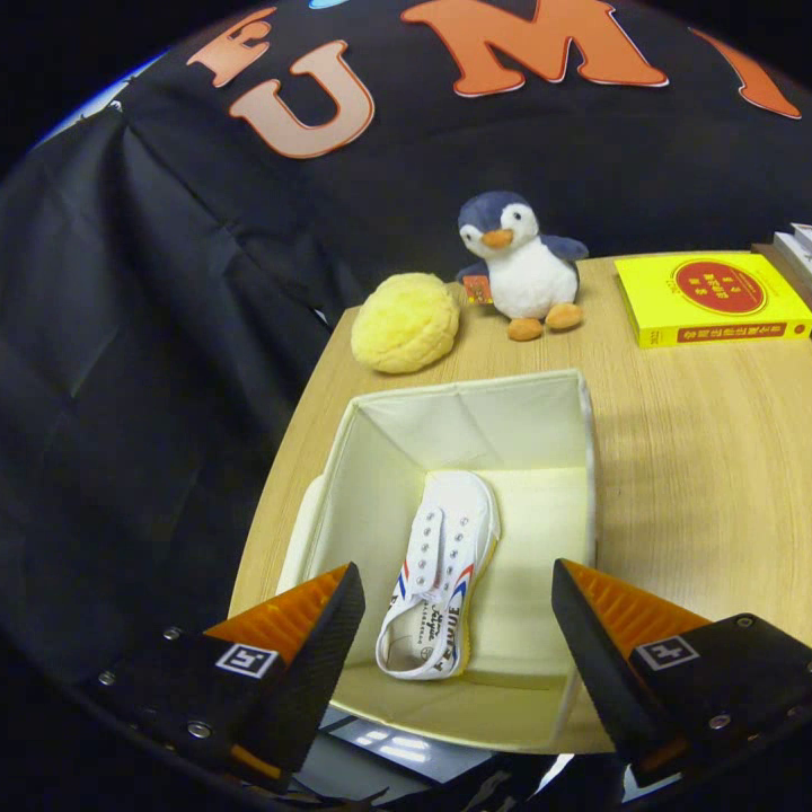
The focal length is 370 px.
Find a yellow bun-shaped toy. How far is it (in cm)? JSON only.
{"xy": [403, 331], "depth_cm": 46.5}
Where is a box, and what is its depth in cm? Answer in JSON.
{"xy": [503, 426], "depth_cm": 30.5}
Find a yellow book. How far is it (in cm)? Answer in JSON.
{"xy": [704, 294], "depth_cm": 38.1}
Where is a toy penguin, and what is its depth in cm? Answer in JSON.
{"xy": [528, 257], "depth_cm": 41.6}
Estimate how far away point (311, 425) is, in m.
0.572
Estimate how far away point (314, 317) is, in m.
0.937
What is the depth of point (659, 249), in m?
0.555
